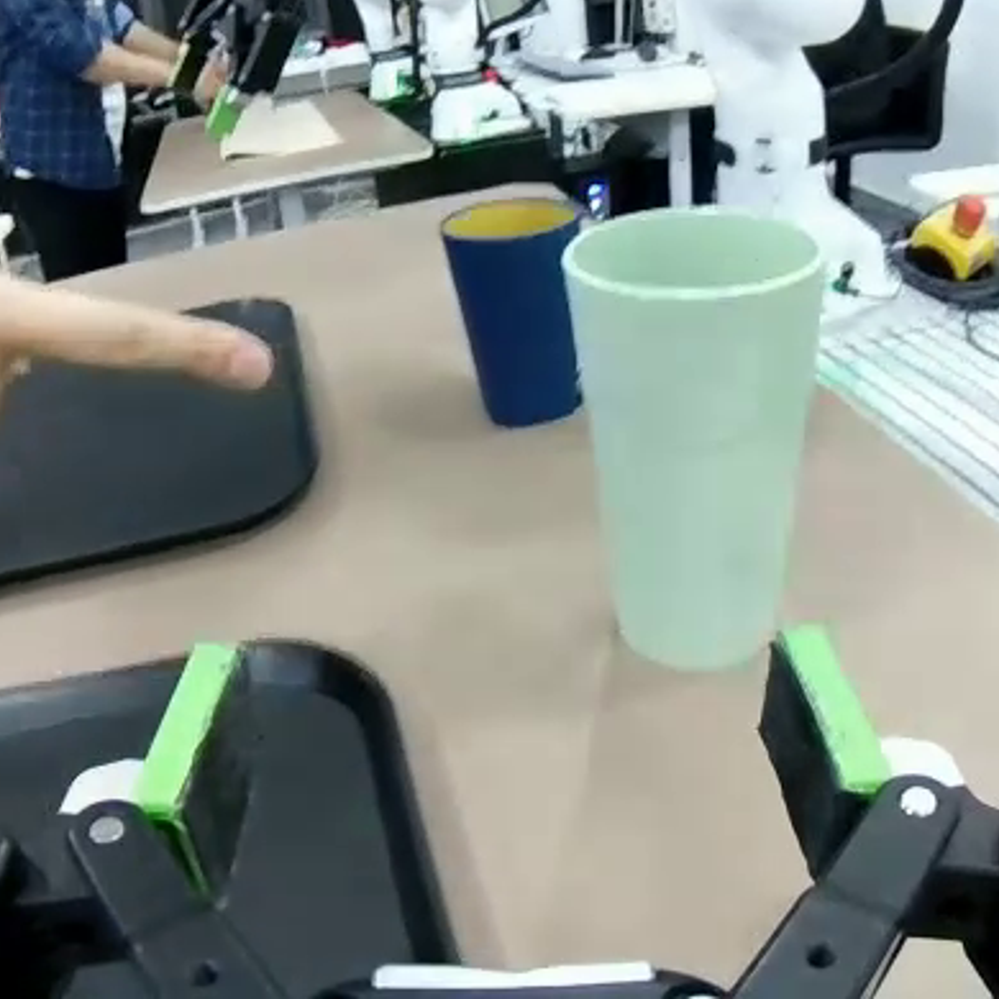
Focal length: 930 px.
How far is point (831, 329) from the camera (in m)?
0.912
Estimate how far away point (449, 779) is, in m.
0.314
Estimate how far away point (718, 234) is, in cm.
33.5
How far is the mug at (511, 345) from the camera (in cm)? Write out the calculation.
Actual size ≈ 13.3 cm
Edges: (511, 198), (511, 426)
Size in pixels = 426 - 198 = 228 px
Distance from the camera = focal length · actual size / size in pixels = 930 · 13.3 / 228 = 54.2 cm
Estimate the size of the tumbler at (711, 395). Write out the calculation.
Actual size ≈ 17.6 cm
Edges: (684, 208), (750, 657)
Size in pixels = √((750 - 684)² + (657 - 208)²) = 454 px
